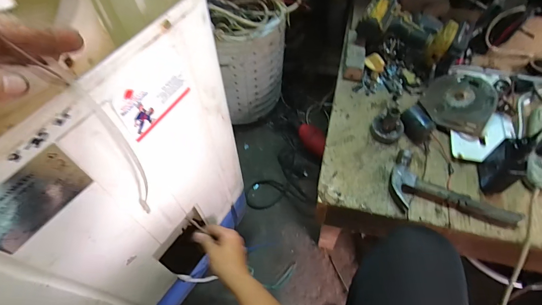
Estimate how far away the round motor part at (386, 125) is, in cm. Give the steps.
Opposite edges: (389, 107), (389, 144)
True size parallel to the image plane ≈ 6.9 cm
Apparent size = 144 − 107 = 37 px
Focal length ≈ 310 px
Distance from the camera = focal length × true size / apparent size = 310 × 6.9 / 37 = 57.8 cm
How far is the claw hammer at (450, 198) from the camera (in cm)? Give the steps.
Opposite edges: (396, 156), (517, 225)
True size parallel to the image plane ≈ 23.2 cm
Apparent size = √((517 − 396)² + (225 − 156)²) = 139 px
Distance from the camera = focal length × true size / apparent size = 310 × 23.2 / 139 = 51.7 cm
